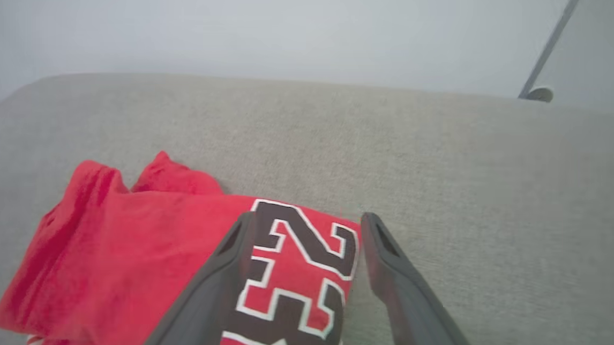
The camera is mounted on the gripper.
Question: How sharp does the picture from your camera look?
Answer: Slightly soft and hazy.

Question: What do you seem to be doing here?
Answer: I seem to be handling a piece of cloth on a flat surface, perhaps to fold or pick it up.

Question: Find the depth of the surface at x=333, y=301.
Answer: Roughly 146 millimetres from the viewpoint.

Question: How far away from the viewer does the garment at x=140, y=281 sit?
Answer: 148 millimetres.

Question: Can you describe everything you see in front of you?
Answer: A piece of red fabric with a black and white pattern at one end lies on a plain grey surface. Two dark gripper fingers reach in from the bottom of the view, near the patterned part. Behind the grey surface is a pale, plain background with a thin metal post at the upper right.

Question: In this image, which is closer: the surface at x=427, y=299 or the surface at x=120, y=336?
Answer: The surface at x=427, y=299 is nearer the lens.

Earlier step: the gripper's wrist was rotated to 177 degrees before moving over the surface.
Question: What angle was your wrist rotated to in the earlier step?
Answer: My wrist was rotated to 177 degrees.

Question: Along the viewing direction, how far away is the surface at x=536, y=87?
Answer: Somewhere near 438 millimetres.

